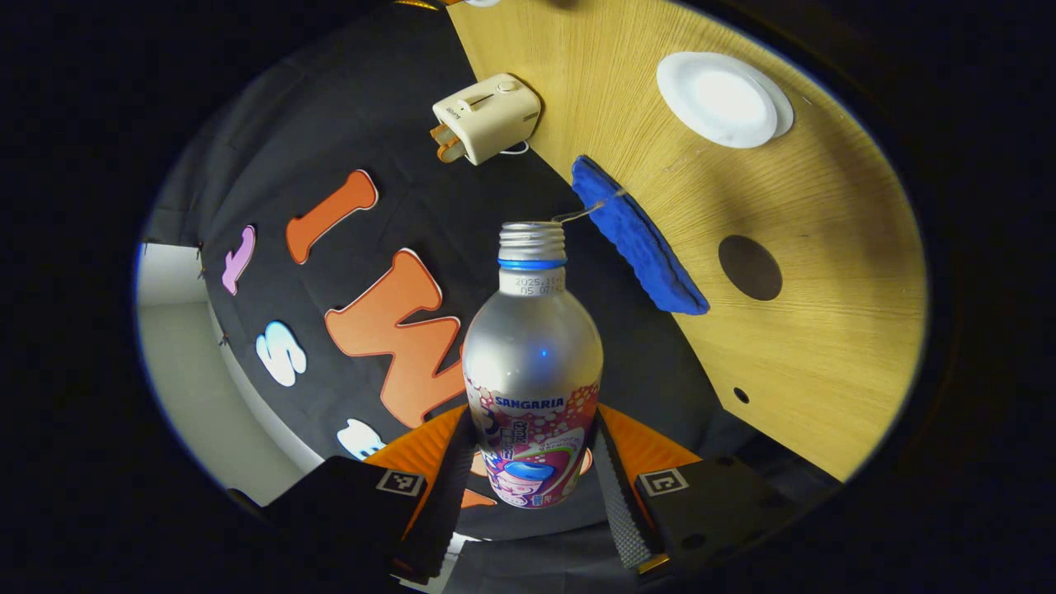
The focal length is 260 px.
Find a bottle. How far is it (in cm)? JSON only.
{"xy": [533, 341], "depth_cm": 9.0}
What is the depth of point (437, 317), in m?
0.246
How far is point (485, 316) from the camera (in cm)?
10.1
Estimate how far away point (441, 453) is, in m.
0.087
